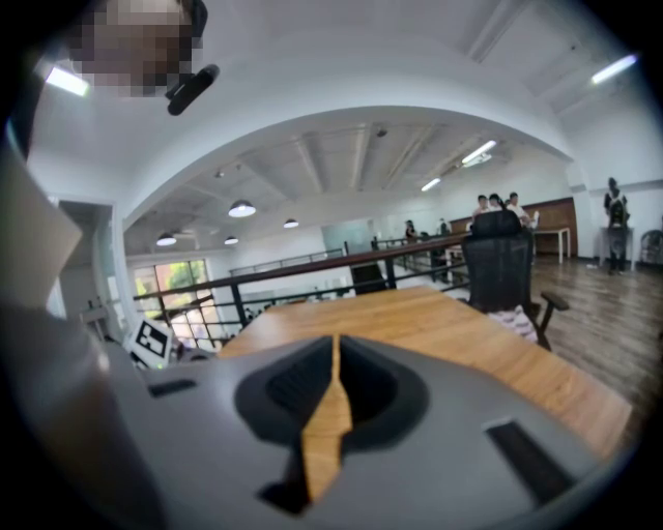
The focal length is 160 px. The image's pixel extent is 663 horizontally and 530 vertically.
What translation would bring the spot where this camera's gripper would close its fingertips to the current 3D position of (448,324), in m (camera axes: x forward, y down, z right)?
(0.338, 0.165, 0.392)

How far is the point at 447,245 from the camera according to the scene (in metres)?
1.060

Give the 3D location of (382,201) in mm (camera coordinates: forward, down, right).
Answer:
(6075, -2468, 1957)

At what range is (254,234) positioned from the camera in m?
6.320

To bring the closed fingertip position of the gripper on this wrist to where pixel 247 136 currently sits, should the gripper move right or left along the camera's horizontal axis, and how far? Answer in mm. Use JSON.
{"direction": "left", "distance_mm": 753}

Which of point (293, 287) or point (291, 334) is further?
point (293, 287)

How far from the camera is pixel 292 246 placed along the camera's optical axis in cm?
639.7

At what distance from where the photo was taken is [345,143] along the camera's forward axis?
3523 millimetres

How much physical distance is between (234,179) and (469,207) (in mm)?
7706

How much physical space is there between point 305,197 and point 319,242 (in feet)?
6.716

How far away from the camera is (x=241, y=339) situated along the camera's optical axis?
0.577m

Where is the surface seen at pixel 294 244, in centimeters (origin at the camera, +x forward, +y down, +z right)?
(639.1, -67.6, -170.5)

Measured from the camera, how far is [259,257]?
6398mm

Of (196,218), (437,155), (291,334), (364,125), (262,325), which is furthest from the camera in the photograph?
(196,218)

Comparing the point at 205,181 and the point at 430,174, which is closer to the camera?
the point at 205,181

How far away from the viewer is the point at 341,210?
6232mm

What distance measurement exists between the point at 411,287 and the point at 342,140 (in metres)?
4.074

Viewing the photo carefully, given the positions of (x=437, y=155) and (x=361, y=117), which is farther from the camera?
(x=437, y=155)

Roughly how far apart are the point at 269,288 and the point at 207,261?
2929 mm

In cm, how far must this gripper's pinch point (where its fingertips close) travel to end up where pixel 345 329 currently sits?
51.3

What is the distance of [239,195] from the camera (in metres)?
4.824

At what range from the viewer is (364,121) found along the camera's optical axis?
3.663 ft

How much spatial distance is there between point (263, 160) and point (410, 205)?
5.614m

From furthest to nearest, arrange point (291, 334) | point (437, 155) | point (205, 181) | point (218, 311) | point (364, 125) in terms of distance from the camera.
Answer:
point (218, 311)
point (437, 155)
point (205, 181)
point (364, 125)
point (291, 334)

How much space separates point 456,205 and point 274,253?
755.2cm

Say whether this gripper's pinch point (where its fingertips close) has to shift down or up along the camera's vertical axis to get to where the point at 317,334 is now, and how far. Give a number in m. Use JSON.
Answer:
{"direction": "down", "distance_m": 0.233}

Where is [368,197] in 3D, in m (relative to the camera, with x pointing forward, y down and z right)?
(6.117, -2.641, 1.358)
